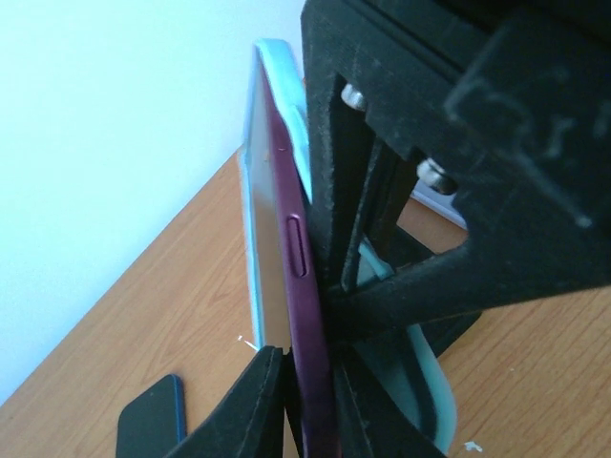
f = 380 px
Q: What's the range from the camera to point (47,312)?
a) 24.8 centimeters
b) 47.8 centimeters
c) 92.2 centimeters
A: b)
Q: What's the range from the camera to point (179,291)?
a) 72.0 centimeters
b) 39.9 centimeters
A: b)
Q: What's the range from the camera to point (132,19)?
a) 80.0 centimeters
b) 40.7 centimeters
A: b)
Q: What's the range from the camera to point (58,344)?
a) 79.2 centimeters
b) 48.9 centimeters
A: b)
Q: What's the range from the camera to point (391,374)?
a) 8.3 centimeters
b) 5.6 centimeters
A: a)
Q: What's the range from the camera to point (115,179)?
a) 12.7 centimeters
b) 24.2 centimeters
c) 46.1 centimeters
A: c)
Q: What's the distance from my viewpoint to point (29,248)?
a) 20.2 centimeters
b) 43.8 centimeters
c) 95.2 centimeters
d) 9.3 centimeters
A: b)
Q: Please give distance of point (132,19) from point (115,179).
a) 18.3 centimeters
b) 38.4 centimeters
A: a)
